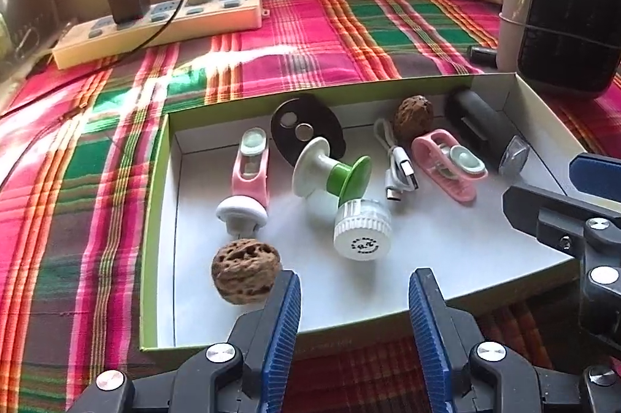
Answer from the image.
Input: Turning the camera which way, left or right, would succeed in moving the pink clip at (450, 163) toward the centre of the frame?
Output: Right.
Input: Because of the pink clip, which side of the frame is the risky lane, left or right?
Output: Right.
